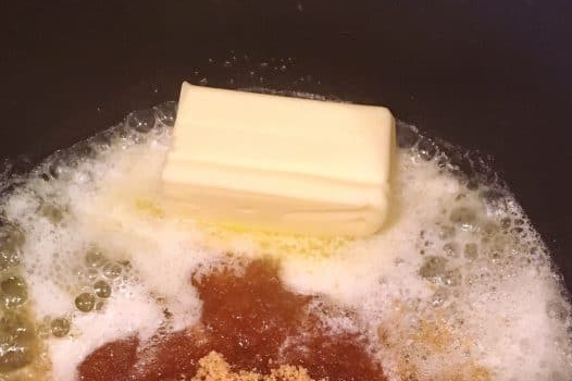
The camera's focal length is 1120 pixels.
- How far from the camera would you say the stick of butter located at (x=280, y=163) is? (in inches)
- 16.3 in
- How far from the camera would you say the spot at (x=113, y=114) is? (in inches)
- 17.5 in
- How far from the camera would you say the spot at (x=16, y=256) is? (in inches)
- 17.2 in
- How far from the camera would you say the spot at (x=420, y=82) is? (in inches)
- 17.0 in
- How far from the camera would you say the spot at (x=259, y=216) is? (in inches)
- 16.9 in
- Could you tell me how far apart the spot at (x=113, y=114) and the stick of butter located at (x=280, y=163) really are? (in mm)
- 78 mm
